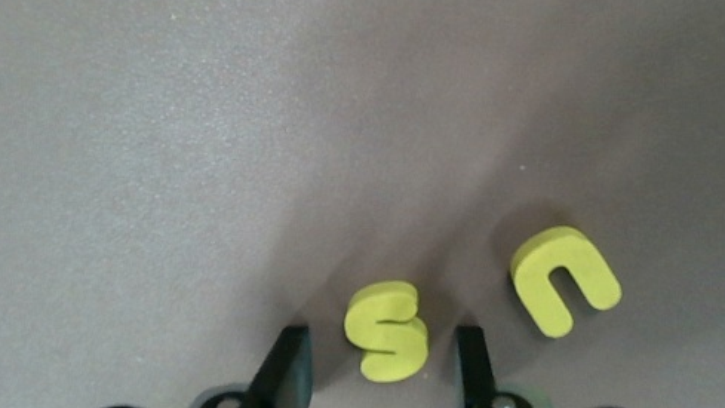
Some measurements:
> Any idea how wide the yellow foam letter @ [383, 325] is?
1.9 centimetres.
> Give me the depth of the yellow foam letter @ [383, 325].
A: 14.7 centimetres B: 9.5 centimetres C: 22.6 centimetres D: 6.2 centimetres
A
